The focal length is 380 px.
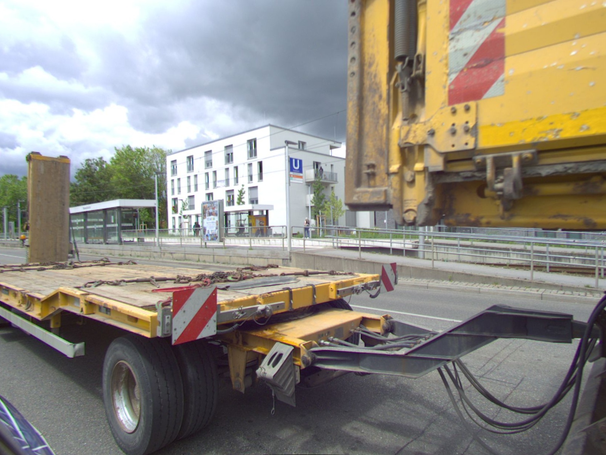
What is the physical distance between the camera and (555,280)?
883cm

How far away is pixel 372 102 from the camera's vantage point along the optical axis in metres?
1.21

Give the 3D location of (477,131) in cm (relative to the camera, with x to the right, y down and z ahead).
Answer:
(57, -31, 123)

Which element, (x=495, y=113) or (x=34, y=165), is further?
(x=34, y=165)

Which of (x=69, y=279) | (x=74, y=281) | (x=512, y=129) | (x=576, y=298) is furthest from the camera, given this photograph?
(x=576, y=298)

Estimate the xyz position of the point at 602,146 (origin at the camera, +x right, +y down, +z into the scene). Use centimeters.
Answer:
(2005, -525, 2490)

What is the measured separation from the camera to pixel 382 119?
1.21 metres

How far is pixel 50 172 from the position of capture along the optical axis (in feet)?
31.7

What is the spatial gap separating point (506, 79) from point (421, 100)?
0.28 m

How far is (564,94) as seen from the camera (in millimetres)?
2543

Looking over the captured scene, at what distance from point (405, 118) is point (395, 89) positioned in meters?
0.11

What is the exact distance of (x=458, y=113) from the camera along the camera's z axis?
1.30 meters

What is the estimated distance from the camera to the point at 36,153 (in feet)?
31.4

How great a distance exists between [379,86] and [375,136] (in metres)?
0.15

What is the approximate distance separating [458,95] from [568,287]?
8.85 m

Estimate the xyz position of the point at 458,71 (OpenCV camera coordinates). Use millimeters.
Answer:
(530, -514, 1275)

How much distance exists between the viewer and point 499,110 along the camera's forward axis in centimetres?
114

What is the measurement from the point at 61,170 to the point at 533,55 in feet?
37.0

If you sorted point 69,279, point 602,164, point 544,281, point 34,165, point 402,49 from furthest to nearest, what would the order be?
point 602,164, point 34,165, point 544,281, point 69,279, point 402,49

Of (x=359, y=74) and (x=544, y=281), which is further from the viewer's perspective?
(x=544, y=281)

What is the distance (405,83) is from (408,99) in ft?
0.20

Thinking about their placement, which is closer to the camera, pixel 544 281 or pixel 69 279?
pixel 69 279

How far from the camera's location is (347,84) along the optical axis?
1190 mm
